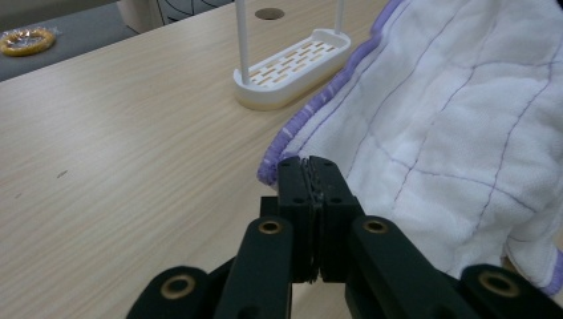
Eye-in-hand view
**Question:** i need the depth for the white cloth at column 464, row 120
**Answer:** Close to 164 millimeters.

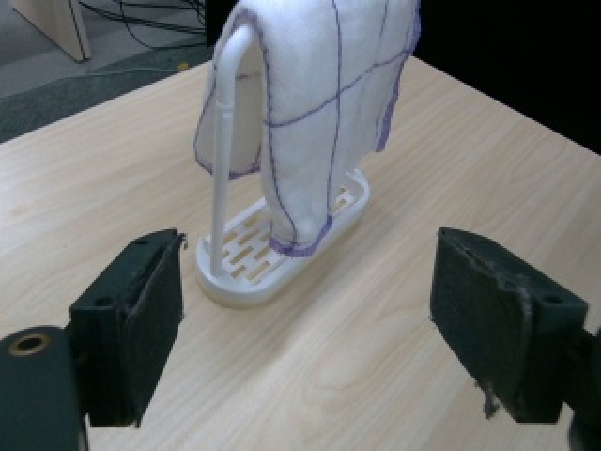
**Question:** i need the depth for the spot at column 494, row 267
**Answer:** Close to 79 millimeters.

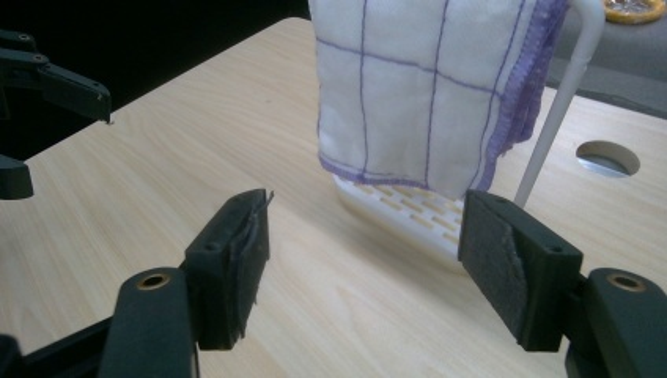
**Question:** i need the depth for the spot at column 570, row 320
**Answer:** Close to 67 millimeters.

